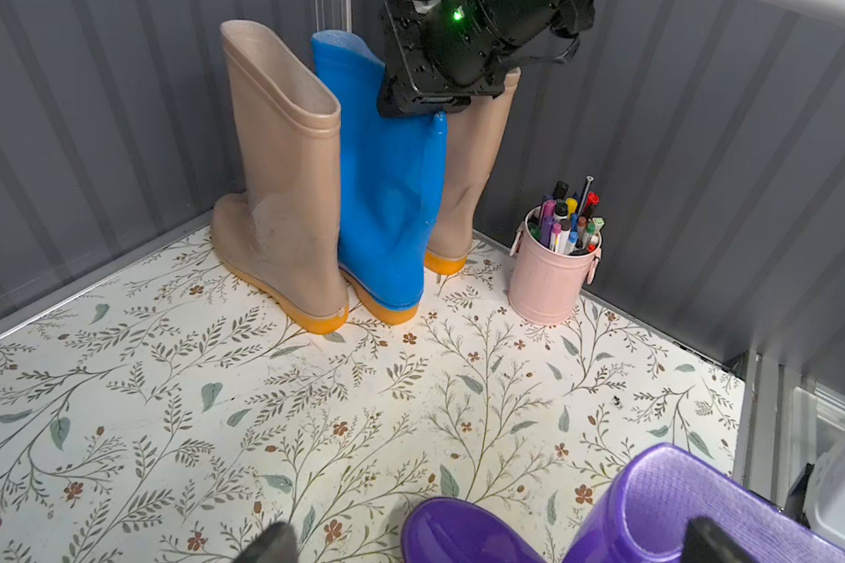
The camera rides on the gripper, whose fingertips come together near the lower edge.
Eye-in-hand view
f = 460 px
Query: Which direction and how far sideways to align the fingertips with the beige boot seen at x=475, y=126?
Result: From here, 0.4 inches to the left.
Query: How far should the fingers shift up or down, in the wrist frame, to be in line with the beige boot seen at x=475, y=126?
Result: Should be 0.2 inches up.
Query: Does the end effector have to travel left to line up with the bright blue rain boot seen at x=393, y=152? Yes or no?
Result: yes
